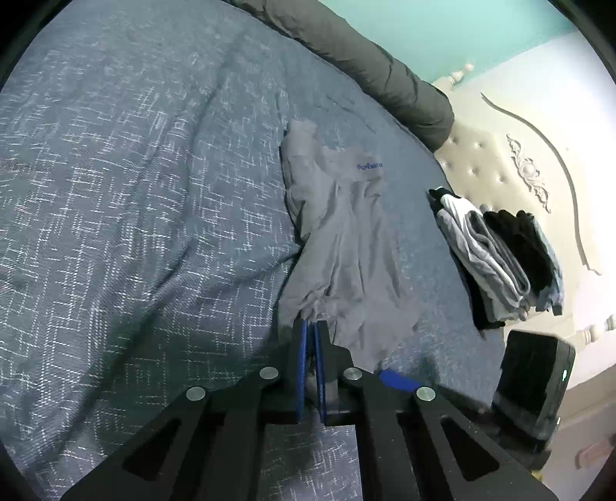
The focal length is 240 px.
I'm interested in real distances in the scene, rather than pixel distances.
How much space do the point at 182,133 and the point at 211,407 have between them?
174 millimetres

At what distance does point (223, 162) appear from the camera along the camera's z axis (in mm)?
159

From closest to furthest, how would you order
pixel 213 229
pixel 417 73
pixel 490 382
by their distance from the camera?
pixel 213 229 < pixel 490 382 < pixel 417 73

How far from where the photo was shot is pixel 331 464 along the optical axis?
0.119m

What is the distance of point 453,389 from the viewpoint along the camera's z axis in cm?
27.5

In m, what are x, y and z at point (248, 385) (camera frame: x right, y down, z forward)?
(-0.021, 0.042, 0.073)

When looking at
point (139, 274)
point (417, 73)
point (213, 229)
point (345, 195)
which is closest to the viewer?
point (139, 274)

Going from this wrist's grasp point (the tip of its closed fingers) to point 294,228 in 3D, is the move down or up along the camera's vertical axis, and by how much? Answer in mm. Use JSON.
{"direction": "up", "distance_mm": 63}

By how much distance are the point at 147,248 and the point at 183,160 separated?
68mm

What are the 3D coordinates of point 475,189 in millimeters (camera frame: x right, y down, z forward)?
(686, -306, 782)

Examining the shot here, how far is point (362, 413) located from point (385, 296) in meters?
0.189

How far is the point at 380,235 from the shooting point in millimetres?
268

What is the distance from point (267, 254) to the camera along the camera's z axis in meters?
0.161

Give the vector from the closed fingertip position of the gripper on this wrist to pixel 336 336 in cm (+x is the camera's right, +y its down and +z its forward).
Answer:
(2.0, 1.9, 4.0)

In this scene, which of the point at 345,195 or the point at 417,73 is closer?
the point at 345,195

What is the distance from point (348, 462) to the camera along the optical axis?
12.7 centimetres

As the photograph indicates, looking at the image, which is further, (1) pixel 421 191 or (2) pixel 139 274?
(1) pixel 421 191

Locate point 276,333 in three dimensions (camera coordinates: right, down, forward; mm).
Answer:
(-21, 45, 148)

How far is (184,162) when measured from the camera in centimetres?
13.5

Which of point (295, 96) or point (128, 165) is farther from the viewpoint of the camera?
point (295, 96)

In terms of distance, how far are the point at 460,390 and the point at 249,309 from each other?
0.363m

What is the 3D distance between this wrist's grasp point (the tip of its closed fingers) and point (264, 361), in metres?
0.037

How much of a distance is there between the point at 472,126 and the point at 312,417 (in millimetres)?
1231

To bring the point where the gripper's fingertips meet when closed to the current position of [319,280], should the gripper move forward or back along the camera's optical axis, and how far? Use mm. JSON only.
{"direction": "forward", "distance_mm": 51}

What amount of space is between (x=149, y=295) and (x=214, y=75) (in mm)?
241

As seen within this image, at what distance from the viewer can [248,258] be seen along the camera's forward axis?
15.0 centimetres

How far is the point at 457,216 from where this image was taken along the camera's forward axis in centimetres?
50.5
